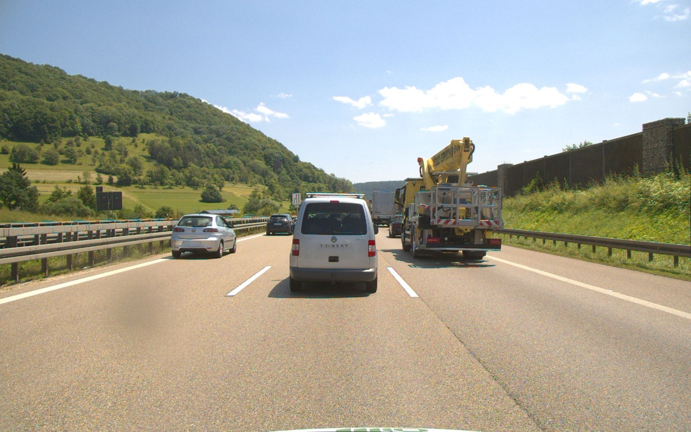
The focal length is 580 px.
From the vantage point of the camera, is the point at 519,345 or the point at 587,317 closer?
the point at 519,345

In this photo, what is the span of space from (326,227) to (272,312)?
8.57ft

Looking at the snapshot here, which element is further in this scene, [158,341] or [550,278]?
[550,278]

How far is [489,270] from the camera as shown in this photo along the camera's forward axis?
1591 centimetres

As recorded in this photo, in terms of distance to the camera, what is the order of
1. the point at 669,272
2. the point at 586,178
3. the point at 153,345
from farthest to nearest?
the point at 586,178 > the point at 669,272 > the point at 153,345

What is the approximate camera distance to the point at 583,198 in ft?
109

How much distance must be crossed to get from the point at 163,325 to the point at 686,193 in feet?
71.9

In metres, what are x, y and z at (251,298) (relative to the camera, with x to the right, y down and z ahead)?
(-1.78, 1.46, 10.39)

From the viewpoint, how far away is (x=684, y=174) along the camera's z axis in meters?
25.4

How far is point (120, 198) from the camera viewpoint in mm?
67098

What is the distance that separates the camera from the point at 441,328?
7789 millimetres

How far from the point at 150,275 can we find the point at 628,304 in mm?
10437

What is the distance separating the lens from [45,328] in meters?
7.71

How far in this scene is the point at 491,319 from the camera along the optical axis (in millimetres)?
8482

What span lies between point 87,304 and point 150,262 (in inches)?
327

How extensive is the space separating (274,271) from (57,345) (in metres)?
8.85

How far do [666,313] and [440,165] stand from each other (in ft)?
40.9

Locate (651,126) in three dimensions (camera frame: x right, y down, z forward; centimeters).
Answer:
(1557, -425, 3012)

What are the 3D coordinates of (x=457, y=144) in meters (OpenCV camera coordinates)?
(3.33, -2.04, 18.19)

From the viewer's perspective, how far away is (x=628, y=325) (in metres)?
8.03

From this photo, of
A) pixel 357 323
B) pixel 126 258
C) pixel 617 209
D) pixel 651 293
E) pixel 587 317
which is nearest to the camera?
pixel 357 323

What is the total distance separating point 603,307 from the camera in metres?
9.62

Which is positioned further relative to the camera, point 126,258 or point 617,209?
point 617,209
